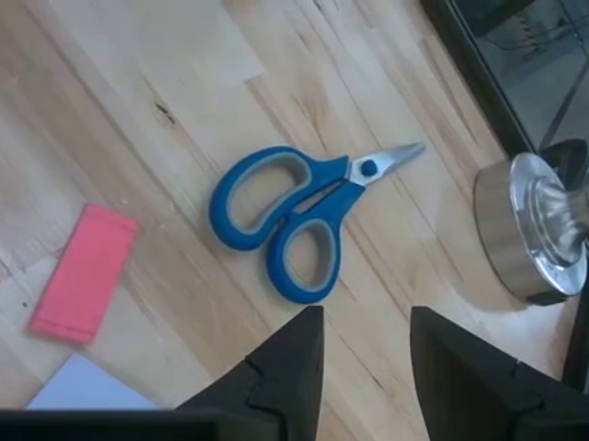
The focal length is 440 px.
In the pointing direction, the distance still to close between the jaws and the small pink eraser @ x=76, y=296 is 3.6 cm.
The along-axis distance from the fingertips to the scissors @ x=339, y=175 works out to 14.7 cm.
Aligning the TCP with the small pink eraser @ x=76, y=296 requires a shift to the left.
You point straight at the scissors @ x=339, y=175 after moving 0.4 cm left and 0.7 cm up.
